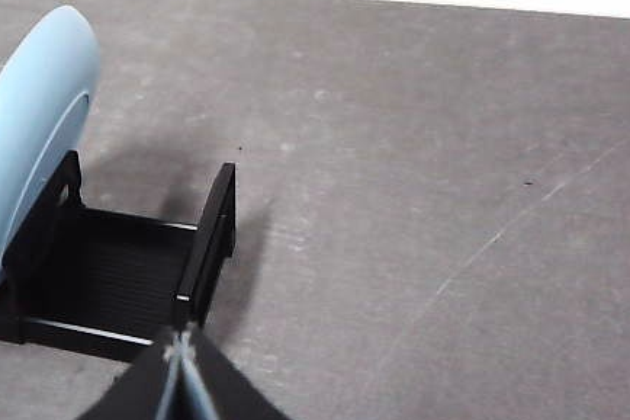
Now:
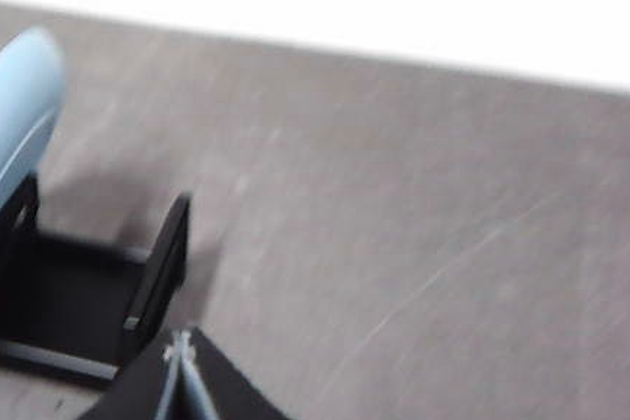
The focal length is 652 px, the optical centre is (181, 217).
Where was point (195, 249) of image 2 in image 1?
[243, 217]
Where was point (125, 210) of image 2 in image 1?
[169, 181]
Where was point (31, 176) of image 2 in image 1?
[71, 152]
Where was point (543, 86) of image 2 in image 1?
[605, 25]
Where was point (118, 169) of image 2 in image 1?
[159, 140]
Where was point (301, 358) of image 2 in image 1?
[360, 324]
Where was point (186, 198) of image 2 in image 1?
[230, 169]
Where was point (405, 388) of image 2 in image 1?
[473, 352]
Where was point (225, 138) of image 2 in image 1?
[267, 102]
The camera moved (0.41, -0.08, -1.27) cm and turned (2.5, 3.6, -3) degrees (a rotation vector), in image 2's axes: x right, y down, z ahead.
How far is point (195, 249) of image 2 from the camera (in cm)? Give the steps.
In image 1: (243, 217)
Lens distortion: small
With the camera's turn undone = (243, 217) rotated by (-2.5, -3.6, 3) degrees = (201, 248)
Disparity in x = 201 - 195 = 6 px, too small to triangulate
Depth ~ 51.5 cm
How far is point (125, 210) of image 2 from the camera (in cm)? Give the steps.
In image 1: (169, 181)
Lens distortion: small
With the camera's turn undone = (169, 181) rotated by (-2.5, -3.6, 3) degrees = (129, 208)
Disparity in x = 129 - 125 = 4 px, too small to triangulate
Depth ~ 54.8 cm
